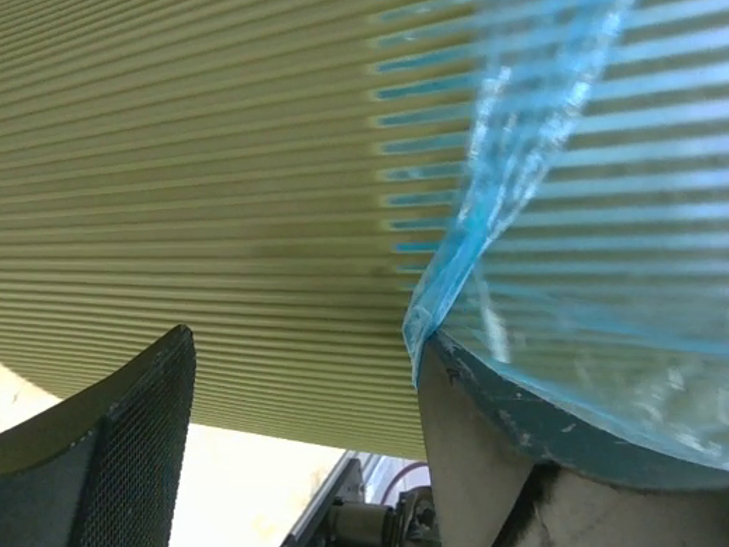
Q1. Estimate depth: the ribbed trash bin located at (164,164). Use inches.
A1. Roughly 6.0 in.

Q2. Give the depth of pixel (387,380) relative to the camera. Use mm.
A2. Maybe 161 mm.

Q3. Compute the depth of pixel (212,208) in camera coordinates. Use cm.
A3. 15.0 cm or so.

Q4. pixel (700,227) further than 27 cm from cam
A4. No.

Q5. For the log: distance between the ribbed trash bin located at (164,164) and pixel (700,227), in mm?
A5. About 120 mm apart.

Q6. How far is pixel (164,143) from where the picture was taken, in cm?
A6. Close to 15.0 cm.

